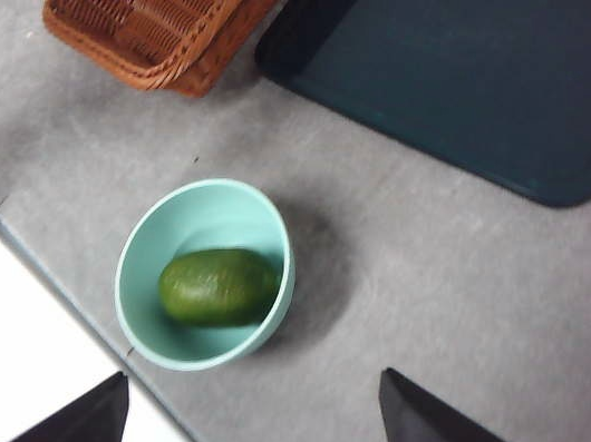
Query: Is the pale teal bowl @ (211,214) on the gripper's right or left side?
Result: From what I can see, left.
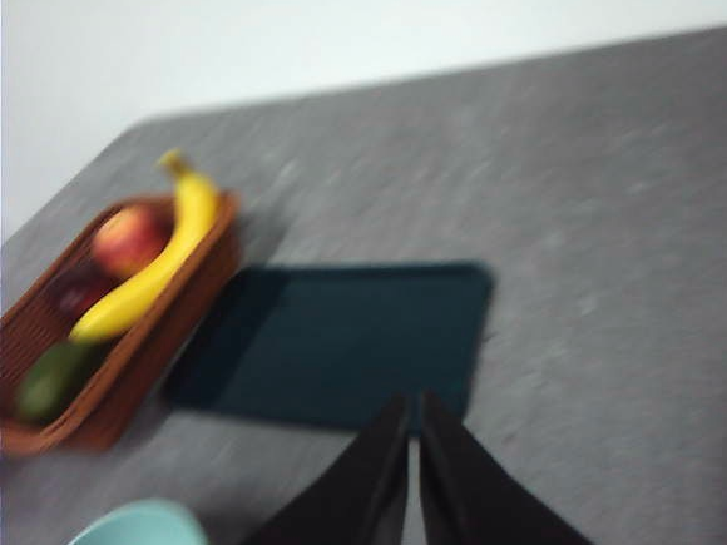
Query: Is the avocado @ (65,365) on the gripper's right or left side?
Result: From what I can see, left.
